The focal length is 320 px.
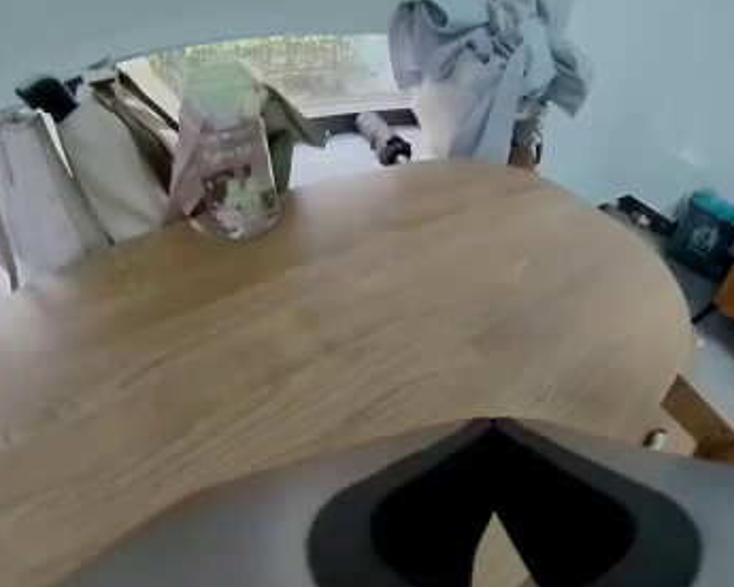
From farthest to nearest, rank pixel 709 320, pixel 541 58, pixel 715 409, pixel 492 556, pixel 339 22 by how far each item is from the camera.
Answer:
pixel 709 320, pixel 339 22, pixel 541 58, pixel 715 409, pixel 492 556

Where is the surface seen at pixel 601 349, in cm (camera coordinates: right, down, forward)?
(22.3, 6.3, 25.6)

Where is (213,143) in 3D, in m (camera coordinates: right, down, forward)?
(-0.156, -0.138, 0.301)

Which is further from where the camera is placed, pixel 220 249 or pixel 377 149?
pixel 377 149

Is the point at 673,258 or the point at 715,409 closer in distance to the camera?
the point at 715,409

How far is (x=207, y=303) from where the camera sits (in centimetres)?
33.3

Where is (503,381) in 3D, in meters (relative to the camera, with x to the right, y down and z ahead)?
(0.111, 0.078, 0.252)

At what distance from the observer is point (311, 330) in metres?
0.304

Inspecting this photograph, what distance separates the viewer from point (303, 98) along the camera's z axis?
2.596 feet

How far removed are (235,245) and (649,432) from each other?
22.03 inches

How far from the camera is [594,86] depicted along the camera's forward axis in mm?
595

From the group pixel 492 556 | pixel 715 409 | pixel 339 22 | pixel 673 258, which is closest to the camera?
pixel 492 556

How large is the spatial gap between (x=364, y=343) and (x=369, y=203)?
0.223 metres

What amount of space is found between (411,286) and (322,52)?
0.740 m

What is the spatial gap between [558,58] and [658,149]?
1085 millimetres

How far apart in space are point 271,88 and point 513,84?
0.377m

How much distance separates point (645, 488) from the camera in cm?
4.8

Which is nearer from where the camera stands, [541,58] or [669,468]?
[669,468]

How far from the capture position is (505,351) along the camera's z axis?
0.885 ft

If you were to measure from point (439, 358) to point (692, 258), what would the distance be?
140.0 centimetres

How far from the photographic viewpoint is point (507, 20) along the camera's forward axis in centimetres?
41.9

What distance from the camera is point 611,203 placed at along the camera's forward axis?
43.42 inches

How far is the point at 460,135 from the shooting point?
1.713ft
